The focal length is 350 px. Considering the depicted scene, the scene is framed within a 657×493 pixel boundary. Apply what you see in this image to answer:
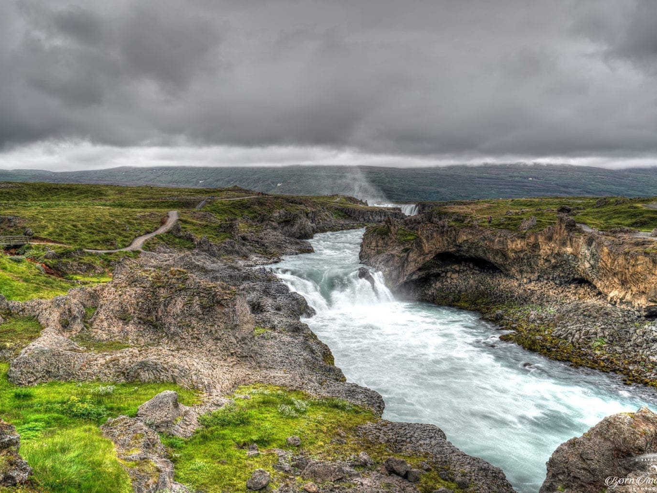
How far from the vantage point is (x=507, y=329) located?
1627 inches

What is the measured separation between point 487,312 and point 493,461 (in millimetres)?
29637

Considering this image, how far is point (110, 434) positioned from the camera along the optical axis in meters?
12.9

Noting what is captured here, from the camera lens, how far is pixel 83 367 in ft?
60.1

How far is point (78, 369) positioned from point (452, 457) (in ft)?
61.9

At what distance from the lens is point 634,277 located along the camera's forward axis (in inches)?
1400

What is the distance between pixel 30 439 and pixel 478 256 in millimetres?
52729

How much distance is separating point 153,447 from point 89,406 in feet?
13.9

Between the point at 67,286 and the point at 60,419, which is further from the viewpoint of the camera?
the point at 67,286

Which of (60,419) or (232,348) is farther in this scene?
(232,348)

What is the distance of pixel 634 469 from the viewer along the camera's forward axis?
12.9m

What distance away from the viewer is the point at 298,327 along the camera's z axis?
108 feet

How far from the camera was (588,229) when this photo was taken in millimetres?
53417

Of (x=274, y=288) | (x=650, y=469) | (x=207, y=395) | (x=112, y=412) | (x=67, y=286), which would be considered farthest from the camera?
(x=274, y=288)

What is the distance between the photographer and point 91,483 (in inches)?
344

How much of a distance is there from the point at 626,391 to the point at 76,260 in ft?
212

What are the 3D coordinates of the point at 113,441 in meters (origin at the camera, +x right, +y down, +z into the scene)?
(-7.37, 6.73, 12.32)

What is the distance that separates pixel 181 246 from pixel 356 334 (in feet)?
168

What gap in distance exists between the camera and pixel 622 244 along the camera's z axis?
3874 cm

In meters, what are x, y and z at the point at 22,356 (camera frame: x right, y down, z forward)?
(-14.64, 5.30, 17.25)

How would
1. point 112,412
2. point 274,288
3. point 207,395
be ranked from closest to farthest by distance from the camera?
point 112,412, point 207,395, point 274,288

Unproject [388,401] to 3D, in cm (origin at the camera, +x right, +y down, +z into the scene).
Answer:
(445, 1153, 2608)

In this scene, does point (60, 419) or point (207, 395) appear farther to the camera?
point (207, 395)
